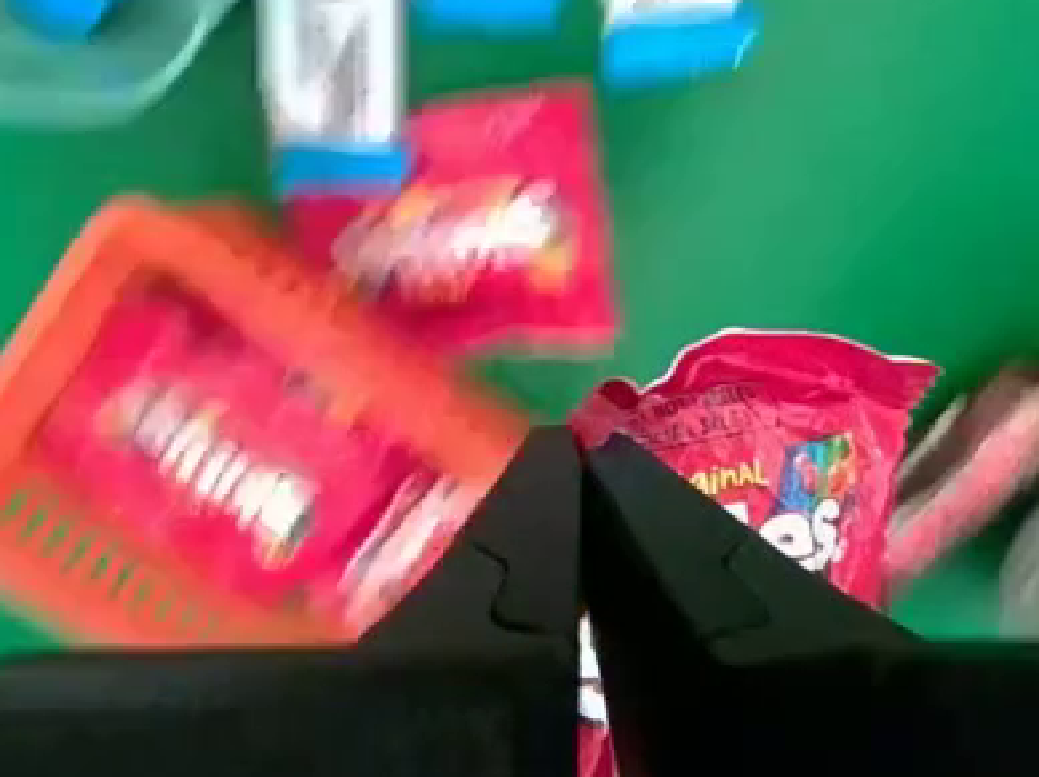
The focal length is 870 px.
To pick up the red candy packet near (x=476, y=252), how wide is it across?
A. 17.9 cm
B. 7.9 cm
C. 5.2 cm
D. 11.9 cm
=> B
